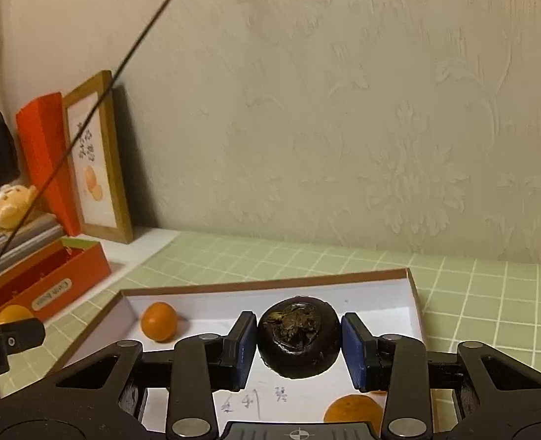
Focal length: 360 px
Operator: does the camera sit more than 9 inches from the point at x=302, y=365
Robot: no
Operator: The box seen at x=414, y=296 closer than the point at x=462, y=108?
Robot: yes
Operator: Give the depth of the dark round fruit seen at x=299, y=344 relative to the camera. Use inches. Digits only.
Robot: 4.8
